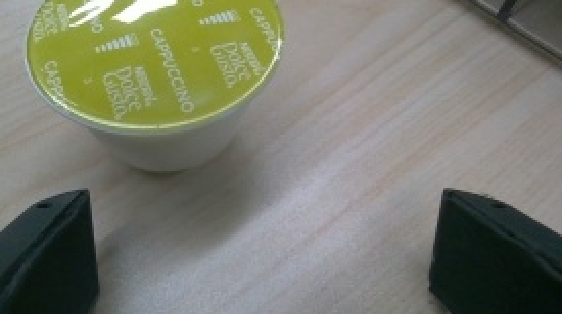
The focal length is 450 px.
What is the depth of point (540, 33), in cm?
14.6
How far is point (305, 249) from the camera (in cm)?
11.1
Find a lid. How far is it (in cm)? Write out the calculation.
Pixel: (156, 33)
Edges: (28, 57), (280, 26)
Size in pixels = √((280 - 28)² + (57 - 26)²) = 254 px
Physical size ≈ 5.3 cm
Depth = focal length · physical size / size in pixels = 450 · 5.3 / 254 = 9.4 cm
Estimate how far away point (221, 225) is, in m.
0.114
